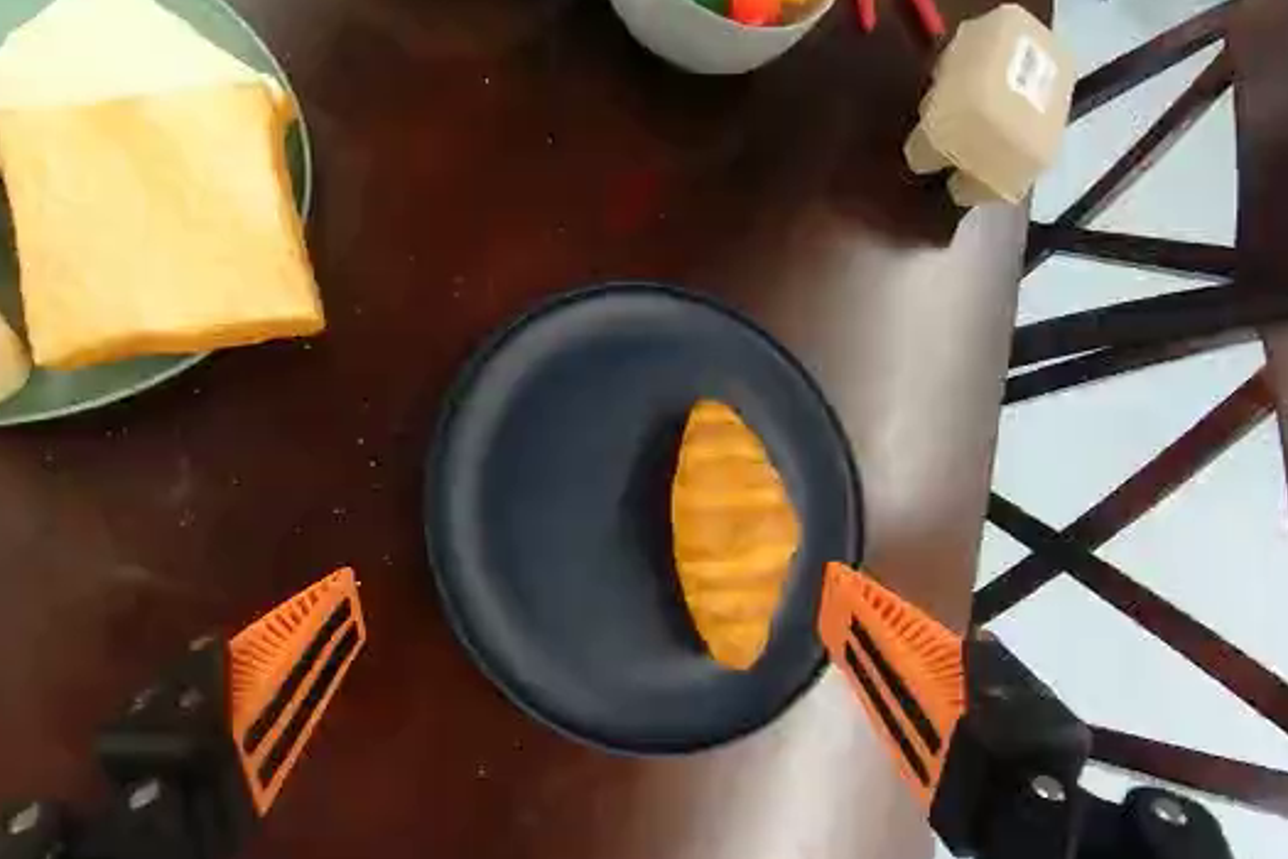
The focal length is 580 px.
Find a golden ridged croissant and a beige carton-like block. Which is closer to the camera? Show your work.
Golden ridged croissant: at (732, 536), depth ≈ 30.1 cm
Beige carton-like block: at (997, 109), depth ≈ 39.8 cm
Comparison: 30.1 < 39.8
Answer: golden ridged croissant
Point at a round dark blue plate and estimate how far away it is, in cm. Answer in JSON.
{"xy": [545, 521], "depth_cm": 31.0}
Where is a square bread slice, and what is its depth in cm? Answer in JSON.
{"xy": [153, 224], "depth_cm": 24.7}
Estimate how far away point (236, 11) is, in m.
0.319
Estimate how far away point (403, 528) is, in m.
0.293
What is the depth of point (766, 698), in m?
0.320
